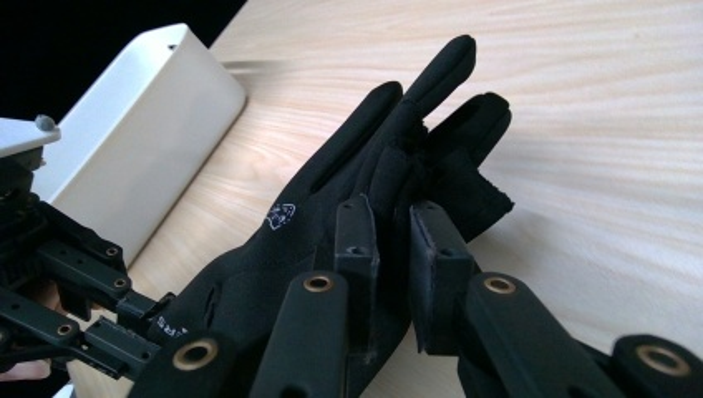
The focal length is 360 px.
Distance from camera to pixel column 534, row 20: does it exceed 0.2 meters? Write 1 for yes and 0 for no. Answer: 1
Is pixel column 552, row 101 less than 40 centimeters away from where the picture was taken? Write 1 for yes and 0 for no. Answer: 1
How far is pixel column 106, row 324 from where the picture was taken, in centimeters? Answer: approximately 16.1 centimeters
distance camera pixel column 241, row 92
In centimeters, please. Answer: approximately 41.0 centimeters
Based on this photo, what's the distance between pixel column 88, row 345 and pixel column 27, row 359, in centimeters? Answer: approximately 2.0 centimeters
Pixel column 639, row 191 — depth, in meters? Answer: approximately 0.161 meters
